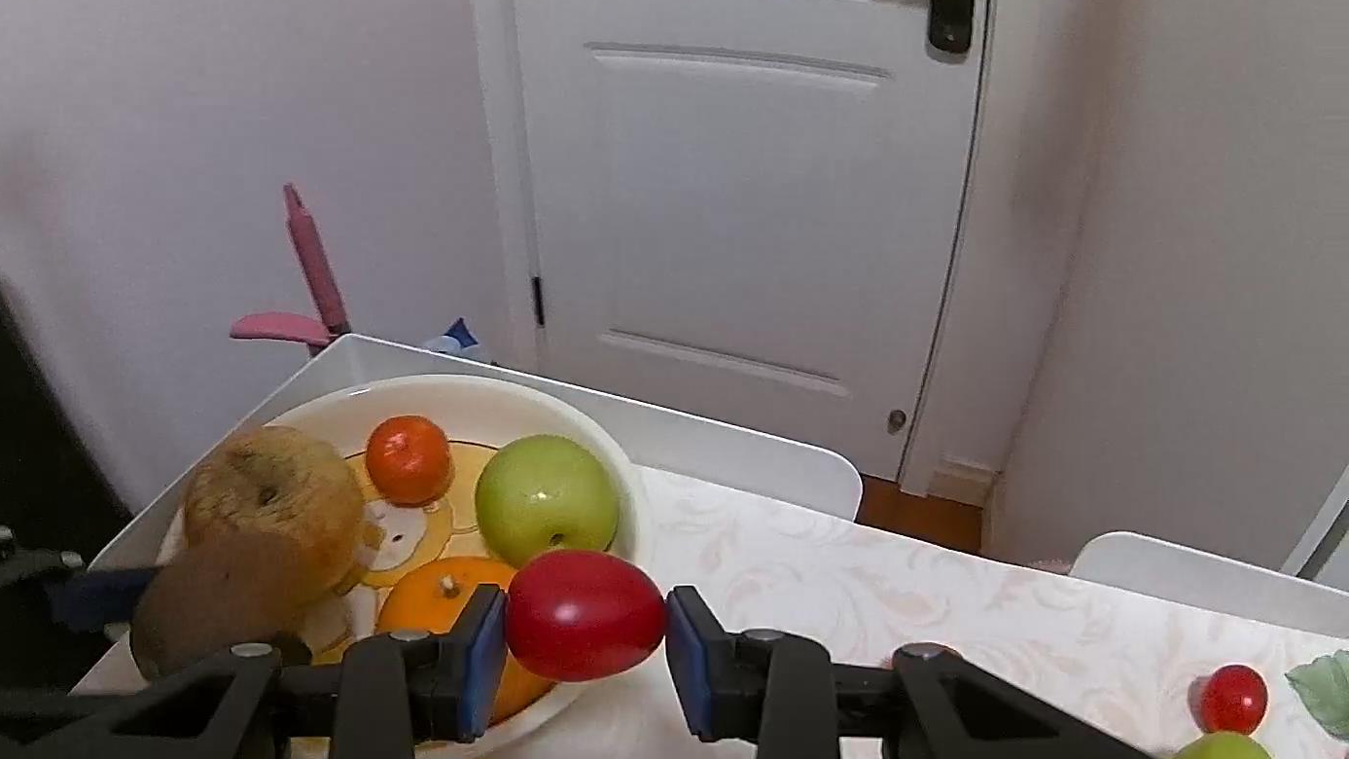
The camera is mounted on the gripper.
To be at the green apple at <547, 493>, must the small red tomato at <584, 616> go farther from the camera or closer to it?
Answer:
farther
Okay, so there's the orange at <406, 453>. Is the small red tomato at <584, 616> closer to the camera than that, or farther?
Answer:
closer
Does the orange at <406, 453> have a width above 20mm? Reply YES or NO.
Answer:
YES
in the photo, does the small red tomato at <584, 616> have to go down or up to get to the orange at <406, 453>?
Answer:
up
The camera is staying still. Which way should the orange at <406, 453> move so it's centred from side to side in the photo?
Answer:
right
